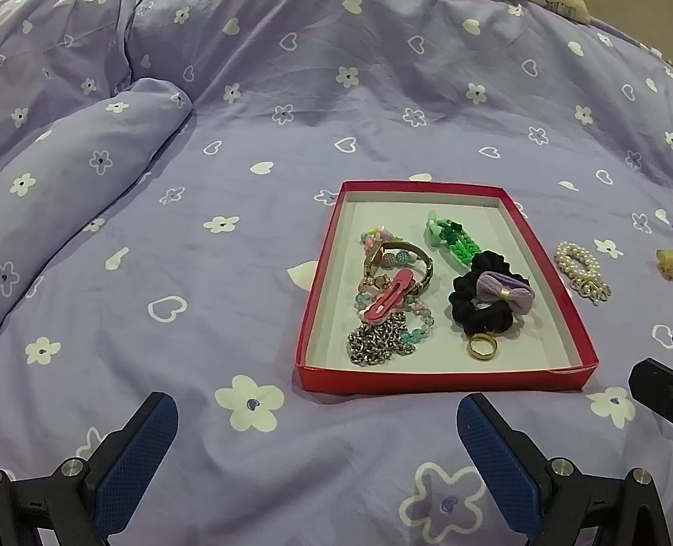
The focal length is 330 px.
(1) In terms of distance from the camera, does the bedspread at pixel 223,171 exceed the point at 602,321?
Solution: yes
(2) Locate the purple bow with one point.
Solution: 504,289
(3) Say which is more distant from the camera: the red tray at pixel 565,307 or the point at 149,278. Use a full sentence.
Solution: Checking the red tray at pixel 565,307 against the point at 149,278, the farther from the camera turns out to be the point at 149,278.
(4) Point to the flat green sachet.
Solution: I don't see the flat green sachet anywhere in the frame.
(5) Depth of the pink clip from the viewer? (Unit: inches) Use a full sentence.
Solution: Along the camera's viewing axis, the pink clip is 10.1 in out.
